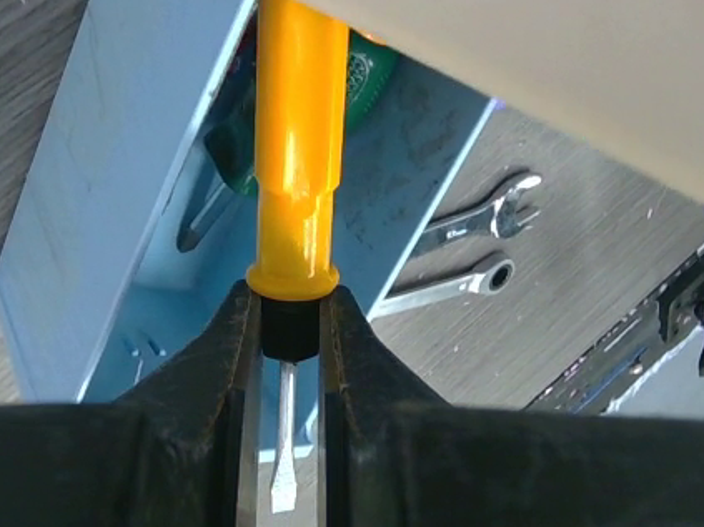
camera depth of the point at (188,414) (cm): 7.4
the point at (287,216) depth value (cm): 12.3
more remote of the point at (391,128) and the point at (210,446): point at (391,128)
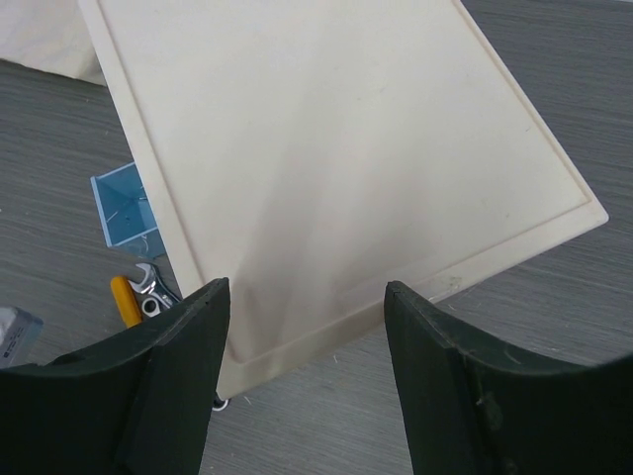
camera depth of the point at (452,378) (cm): 7.8
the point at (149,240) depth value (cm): 37.4
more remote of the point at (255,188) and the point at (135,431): point at (255,188)
